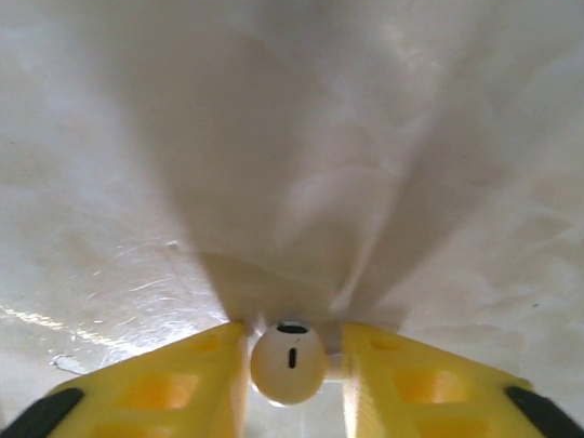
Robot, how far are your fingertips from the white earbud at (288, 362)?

Estimated at 10 millimeters.

